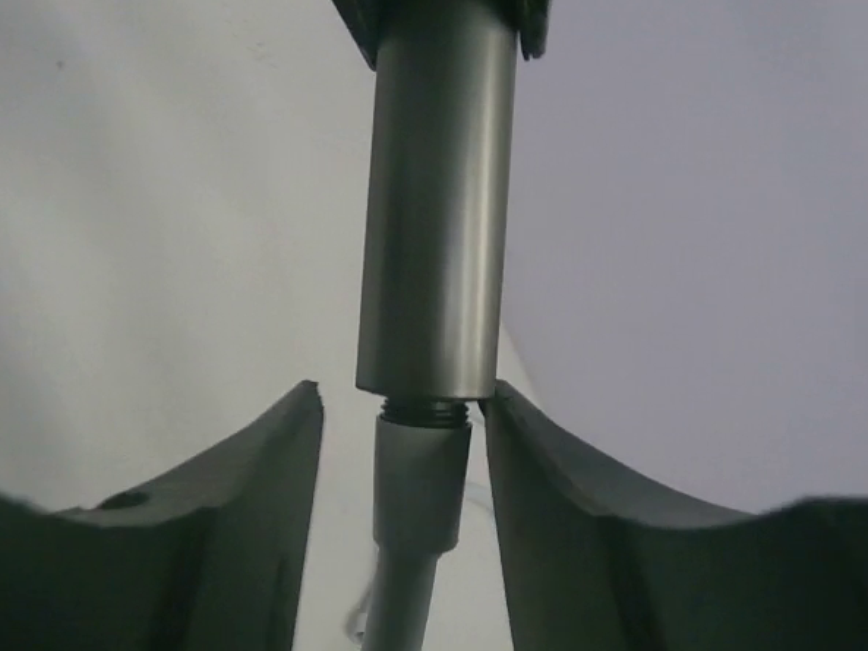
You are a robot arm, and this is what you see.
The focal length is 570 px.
**Question:** Give me the side offset to the hose fitting located at <419, 476>, measured from the fingertips. Roughly is fine. Tell me briefly.
**Answer:** Approximately 4 millimeters right.

